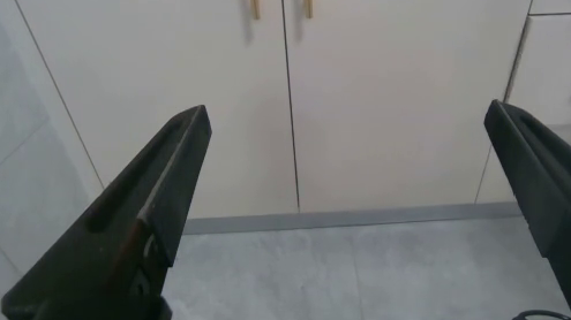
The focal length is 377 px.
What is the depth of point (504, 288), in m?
0.864
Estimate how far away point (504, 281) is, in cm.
87.5
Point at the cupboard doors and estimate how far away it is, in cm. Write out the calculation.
Pixel: (277, 58)
Edges: (50, 73), (284, 55)
Apparent span = √((284 − 50)² + (73 − 55)²) = 235 px
Actual span ≈ 39.0 cm
Distance = focal length × actual span ÷ apparent span = 377 × 39.0 ÷ 235 = 62.6 cm
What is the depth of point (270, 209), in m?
0.867
